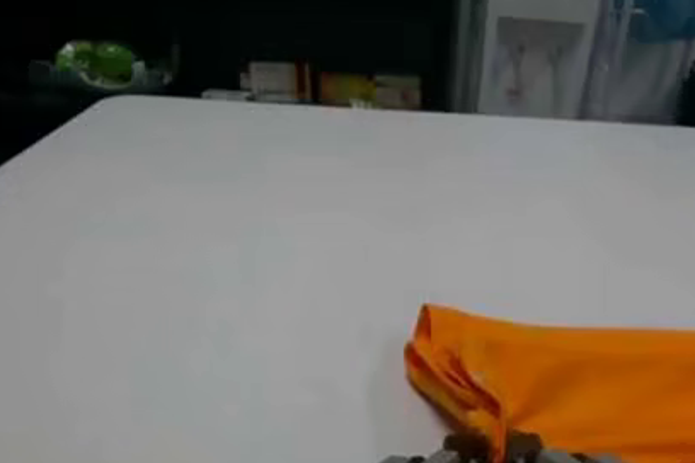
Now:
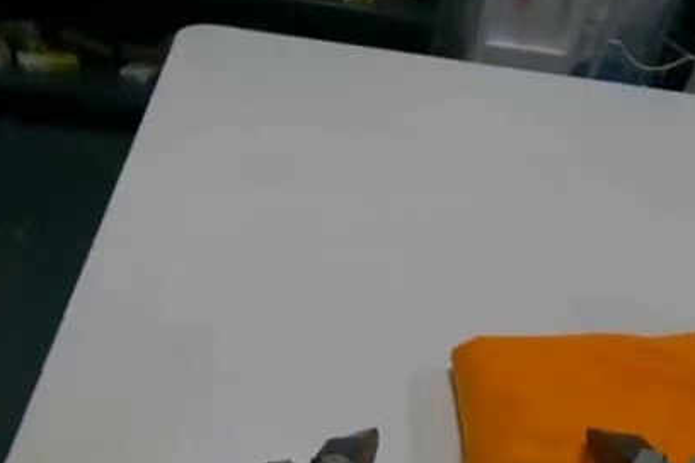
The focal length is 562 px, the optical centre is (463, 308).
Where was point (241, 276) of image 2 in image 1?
[25, 258]
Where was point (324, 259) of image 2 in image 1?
[118, 245]
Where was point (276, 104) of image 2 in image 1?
[154, 145]
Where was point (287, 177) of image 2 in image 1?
[125, 191]
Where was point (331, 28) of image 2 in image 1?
hidden
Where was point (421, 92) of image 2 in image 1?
[304, 132]
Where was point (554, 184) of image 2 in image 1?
[403, 189]
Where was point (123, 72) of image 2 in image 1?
hidden
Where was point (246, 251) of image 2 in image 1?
[44, 240]
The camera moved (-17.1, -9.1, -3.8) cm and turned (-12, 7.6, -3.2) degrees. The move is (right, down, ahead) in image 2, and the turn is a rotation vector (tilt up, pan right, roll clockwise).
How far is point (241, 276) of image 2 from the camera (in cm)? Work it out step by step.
Match in image 1: (25, 258)
Lens distortion: small
With the camera's turn undone = (25, 258) rotated by (12, -7.6, 3.2) degrees = (-130, 88)
Parallax in x = -130 - 241 = -371 px
Pixels from centre = -130 - 463 = -593 px
Depth = (focal length * move right - pixels from centre * move ahead) / parallax = (562 * (-17.1) - (-593) * (-3.8)) / (-371) = (-9610.2 - 2253.4) / (-371) = -11863.6 / (-371) = 32.0 cm
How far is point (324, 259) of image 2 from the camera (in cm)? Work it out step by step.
Match in image 1: (118, 245)
Lens distortion: small
With the camera's turn undone = (118, 245) rotated by (12, -7.6, 3.2) degrees = (-10, 83)
Parallax in x = -10 - 324 = -334 px
Pixels from centre = -10 - 463 = -473 px
Depth = (focal length * move right - pixels from centre * move ahead) / parallax = (562 * (-17.1) - (-473) * (-3.8)) / (-334) = (-9610.2 - 1797.4) / (-334) = -11407.6 / (-334) = 34.2 cm
